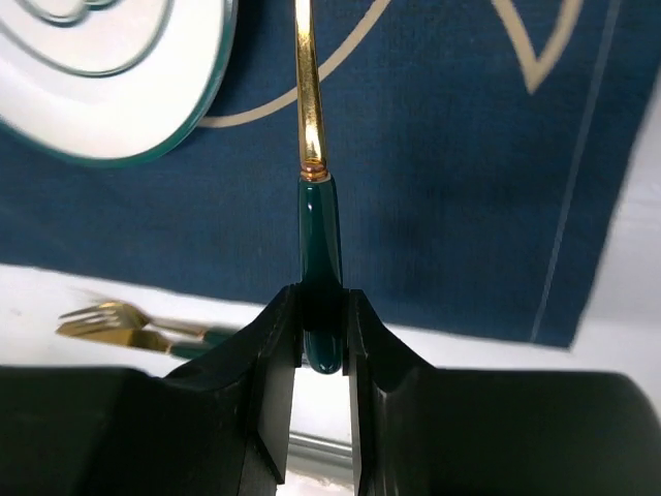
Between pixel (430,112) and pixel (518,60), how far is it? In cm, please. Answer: Roughly 3.3 cm in a straight line.
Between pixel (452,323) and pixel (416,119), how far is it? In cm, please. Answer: Roughly 10.2 cm in a straight line.
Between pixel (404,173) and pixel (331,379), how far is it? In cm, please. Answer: Roughly 15.2 cm in a straight line.
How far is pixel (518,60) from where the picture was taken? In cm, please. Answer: I'd say 13.3 cm.
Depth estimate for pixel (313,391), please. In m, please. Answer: It's 0.271 m away.
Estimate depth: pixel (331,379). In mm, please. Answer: That's 259 mm.
